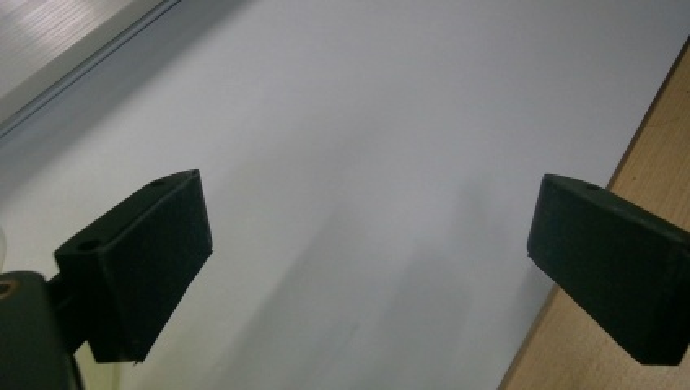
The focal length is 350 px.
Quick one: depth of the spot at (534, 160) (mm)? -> Around 140 mm.
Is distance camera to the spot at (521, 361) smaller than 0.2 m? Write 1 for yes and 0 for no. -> 1
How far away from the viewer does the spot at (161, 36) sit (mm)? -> Roughly 207 mm.
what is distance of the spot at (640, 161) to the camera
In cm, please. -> That's 13 cm.
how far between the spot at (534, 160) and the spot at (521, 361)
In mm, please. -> They're about 76 mm apart.
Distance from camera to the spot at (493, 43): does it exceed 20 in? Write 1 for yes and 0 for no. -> 0
